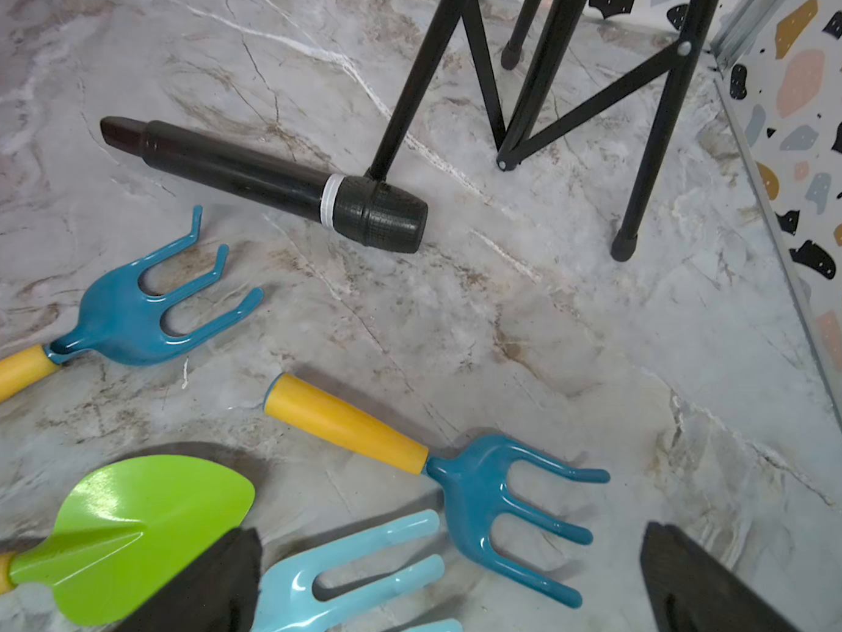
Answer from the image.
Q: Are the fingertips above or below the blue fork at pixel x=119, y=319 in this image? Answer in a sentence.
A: In the image, the fingertips are below the blue fork at pixel x=119, y=319.
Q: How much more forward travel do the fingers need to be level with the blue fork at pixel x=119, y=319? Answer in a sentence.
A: The forward distance from the fingertips along the approach axis to the blue fork at pixel x=119, y=319 is 0.163 metres.
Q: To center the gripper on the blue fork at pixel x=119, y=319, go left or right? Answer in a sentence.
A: The side of the gripper that the blue fork at pixel x=119, y=319 is on is the left.
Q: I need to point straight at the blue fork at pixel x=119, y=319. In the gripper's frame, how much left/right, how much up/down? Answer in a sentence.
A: The sideways and vertical offset from the gripper's axis to the blue fork at pixel x=119, y=319 is 0.211 metres to the left and 0.030 metres down.
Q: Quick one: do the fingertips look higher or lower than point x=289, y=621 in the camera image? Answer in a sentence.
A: The fingertips are higher in the camera image.
